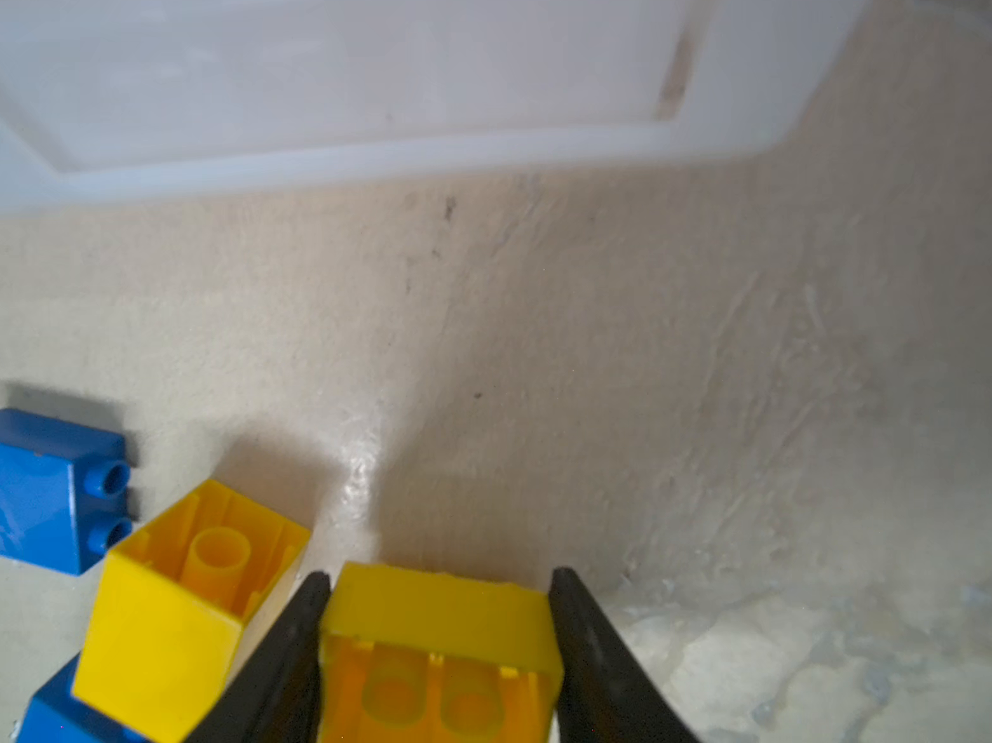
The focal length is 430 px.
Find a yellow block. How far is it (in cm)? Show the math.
Pixel: (440, 656)
Edges: (320, 652), (558, 654)
Size in pixels = sqrt((558 - 320)^2 + (654 - 652)^2) = 238 px
Physical size: about 4.4 cm
Distance = focal length * physical size / size in pixels = 430 * 4.4 / 238 = 7.9 cm
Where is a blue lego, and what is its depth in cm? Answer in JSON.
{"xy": [37, 474], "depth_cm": 10.8}
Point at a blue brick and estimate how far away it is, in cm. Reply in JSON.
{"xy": [67, 715], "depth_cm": 10.2}
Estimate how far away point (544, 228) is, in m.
0.092
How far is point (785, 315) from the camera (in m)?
0.088
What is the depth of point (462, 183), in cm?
9.2
